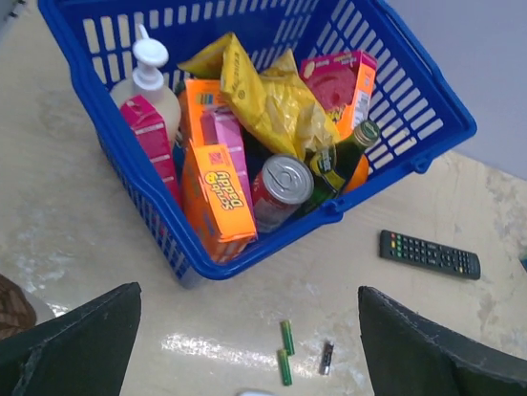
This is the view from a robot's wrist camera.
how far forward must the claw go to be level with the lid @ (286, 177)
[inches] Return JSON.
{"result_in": 10.6}

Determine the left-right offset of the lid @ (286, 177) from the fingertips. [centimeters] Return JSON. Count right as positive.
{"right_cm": 3.2}

